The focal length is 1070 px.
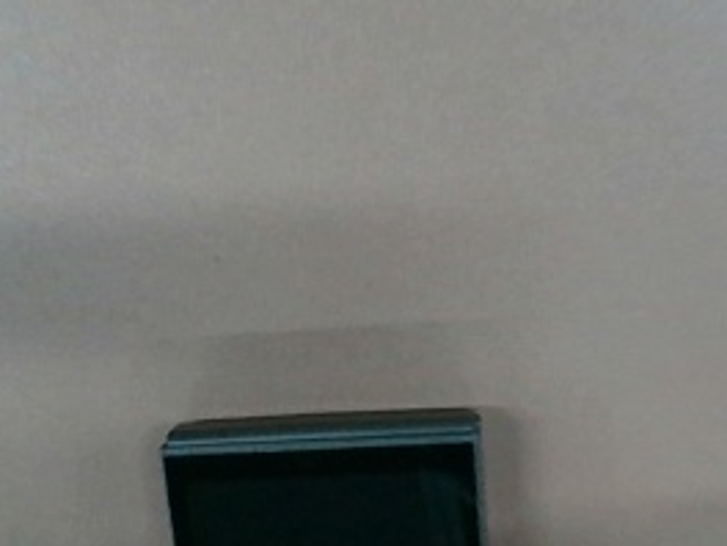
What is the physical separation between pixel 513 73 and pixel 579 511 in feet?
0.33

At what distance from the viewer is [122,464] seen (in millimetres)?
254

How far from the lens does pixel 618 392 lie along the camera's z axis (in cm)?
23.4

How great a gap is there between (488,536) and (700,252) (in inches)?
3.19

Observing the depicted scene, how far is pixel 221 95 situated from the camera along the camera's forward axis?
239 millimetres

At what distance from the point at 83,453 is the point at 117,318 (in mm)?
34

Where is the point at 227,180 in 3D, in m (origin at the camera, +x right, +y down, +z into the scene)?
(-0.030, -0.020, 0.241)

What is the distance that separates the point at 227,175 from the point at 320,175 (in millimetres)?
21

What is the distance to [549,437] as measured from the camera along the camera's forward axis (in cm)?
23.8

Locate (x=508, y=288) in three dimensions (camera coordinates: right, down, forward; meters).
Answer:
(0.032, 0.004, 0.235)

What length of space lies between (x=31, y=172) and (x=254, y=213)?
5.1cm

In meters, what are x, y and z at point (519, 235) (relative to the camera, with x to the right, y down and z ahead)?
(0.034, -0.008, 0.233)

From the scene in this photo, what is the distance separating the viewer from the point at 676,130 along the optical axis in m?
0.23

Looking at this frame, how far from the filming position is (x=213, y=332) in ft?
0.81

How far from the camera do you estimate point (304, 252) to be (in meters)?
0.24

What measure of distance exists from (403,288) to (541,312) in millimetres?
31

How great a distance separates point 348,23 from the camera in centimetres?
23.3

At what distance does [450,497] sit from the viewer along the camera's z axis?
8.91 inches

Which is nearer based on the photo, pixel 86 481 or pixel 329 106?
pixel 329 106

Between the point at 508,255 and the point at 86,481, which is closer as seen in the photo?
the point at 508,255
